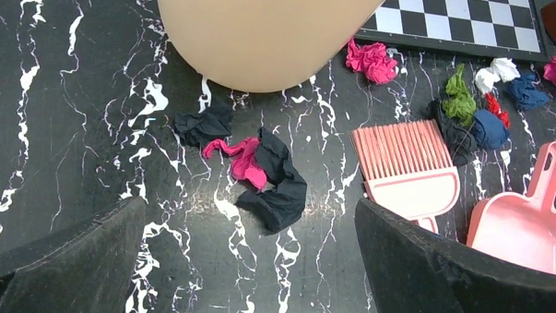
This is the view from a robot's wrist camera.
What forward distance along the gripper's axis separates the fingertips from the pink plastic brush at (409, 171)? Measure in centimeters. approximately 18.0 cm
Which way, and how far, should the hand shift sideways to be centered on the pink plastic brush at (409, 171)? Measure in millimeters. right: 182 mm
